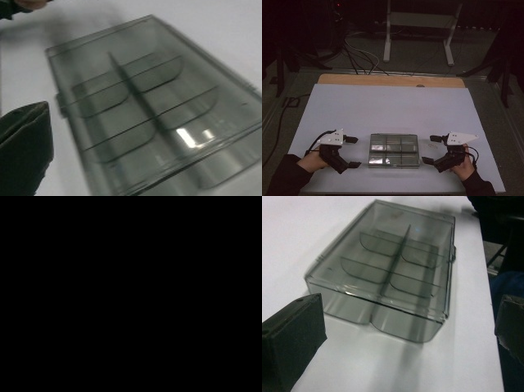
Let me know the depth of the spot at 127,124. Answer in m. 0.234 meters.
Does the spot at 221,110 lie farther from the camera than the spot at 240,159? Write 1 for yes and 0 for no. 1
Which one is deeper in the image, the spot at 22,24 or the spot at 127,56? The spot at 22,24.
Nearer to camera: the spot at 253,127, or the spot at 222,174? The spot at 253,127.
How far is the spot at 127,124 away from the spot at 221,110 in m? 0.084 meters.
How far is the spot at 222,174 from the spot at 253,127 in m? 0.048 meters.
